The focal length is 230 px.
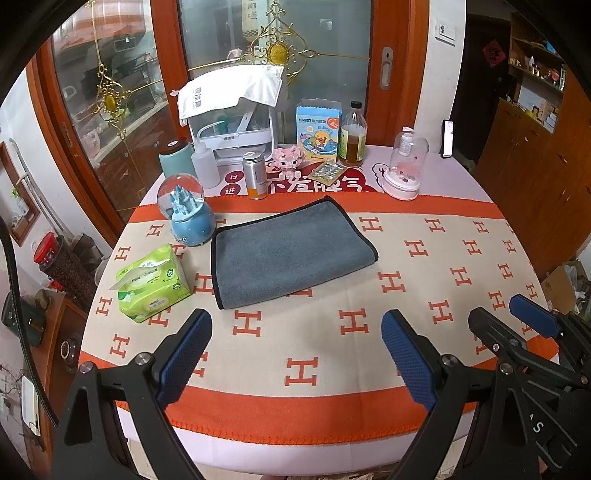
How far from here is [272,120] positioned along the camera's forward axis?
0.55 meters

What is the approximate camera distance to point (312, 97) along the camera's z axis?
0.64 meters

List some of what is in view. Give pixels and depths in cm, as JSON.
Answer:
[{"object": "phone", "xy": [448, 138], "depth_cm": 65.0}, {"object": "can", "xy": [255, 175], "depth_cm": 49.1}, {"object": "green tissue pack", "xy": [151, 284], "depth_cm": 32.8}, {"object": "blue snow globe", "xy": [186, 212], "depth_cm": 40.8}, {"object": "grey towel", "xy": [288, 251], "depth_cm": 42.3}]

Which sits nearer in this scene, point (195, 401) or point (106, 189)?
point (195, 401)

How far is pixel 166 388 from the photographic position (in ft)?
0.20

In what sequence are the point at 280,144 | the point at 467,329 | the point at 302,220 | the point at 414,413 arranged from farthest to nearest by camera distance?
the point at 280,144, the point at 302,220, the point at 467,329, the point at 414,413

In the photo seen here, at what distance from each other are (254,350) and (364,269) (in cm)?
24.0

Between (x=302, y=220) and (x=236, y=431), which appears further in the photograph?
(x=302, y=220)

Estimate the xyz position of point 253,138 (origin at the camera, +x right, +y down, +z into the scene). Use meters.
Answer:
(-0.112, -0.310, 0.573)

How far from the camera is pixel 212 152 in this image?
1.733 ft

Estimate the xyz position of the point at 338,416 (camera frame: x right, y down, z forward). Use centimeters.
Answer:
(6.3, 23.4, 25.4)

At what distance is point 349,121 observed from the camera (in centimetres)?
52.8

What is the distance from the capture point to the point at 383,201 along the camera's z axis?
528mm

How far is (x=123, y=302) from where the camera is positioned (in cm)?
30.4

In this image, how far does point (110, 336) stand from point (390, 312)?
0.49 m

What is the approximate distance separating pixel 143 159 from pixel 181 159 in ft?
1.73

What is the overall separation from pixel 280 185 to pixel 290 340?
1.294ft

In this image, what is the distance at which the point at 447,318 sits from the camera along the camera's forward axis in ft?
1.09
